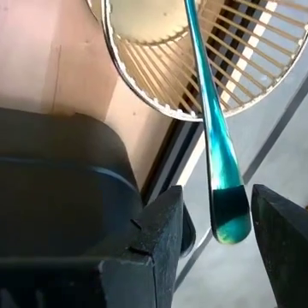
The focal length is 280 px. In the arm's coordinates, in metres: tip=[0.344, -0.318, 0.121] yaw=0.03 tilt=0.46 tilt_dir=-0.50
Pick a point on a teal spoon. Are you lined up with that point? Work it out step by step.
Teal spoon: at (219, 185)
Going straight down, the gripper lands at: (221, 200)
Offset right in the image ≈ -0.005 m
Offset up in the image ≈ 0.015 m
Image right, in the arm's axes = (cos(yaw), sin(yaw)) = (cos(0.03), sin(0.03)) = (1.000, 0.030)
Image up, in the arm's axes = (-sin(yaw), cos(yaw)) = (-0.030, 1.000)
Move = offset right · image right + offset up · image up = -0.005 · (1.000, 0.030) + 0.015 · (-0.030, 1.000) = (-0.005, 0.015) m
Target = tip + move = (0.344, -0.318) + (-0.005, 0.015) = (0.339, -0.303) m
Length of the move = √((-0.005)² + 0.015²) = 0.016 m
Lined up (within 0.02 m)? 0.016 < 0.02, so yes
